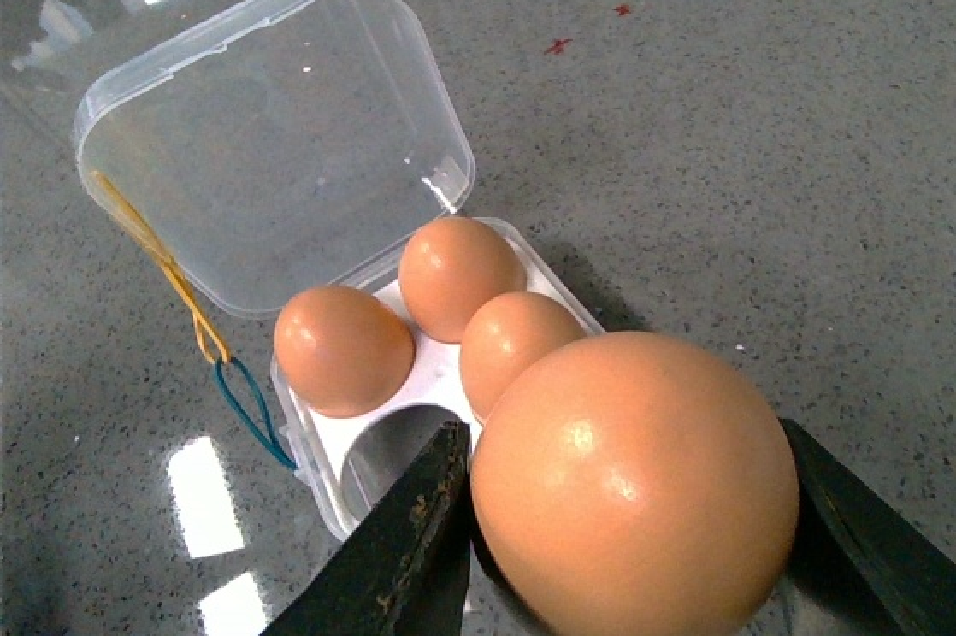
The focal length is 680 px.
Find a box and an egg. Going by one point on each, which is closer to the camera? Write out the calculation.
Box: pixel (366, 447), depth: about 22.0 cm
Egg: pixel (631, 496), depth: about 7.3 cm
Depths: 7.3 < 22.0
Closer to the camera: egg
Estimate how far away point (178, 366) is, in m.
0.309
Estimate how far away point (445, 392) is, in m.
0.226
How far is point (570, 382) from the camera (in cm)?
8.3
